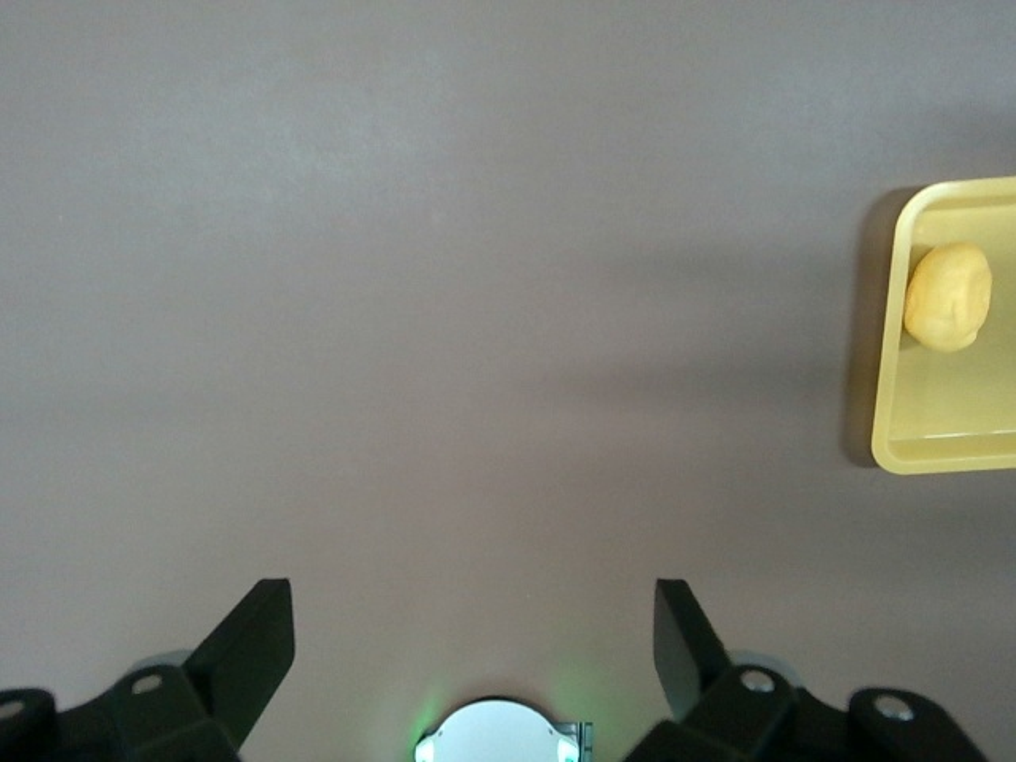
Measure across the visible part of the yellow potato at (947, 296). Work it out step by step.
Real span ≈ 8.6 cm
Opposite edges: (942, 349), (953, 244)
Span in pixels = sqrt((953 - 942)^2 + (349 - 244)^2) = 106 px
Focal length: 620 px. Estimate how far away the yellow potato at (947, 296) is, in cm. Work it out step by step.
Distance from the camera = focal length * real span / span in pixels = 620 * 8.6 / 106 = 50.3 cm
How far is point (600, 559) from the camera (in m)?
0.62
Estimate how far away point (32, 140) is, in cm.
51.5
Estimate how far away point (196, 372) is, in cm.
57.2
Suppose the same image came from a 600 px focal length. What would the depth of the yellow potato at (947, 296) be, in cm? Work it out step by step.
Distance from the camera = focal length * real span / span in pixels = 600 * 8.6 / 106 = 48.7 cm
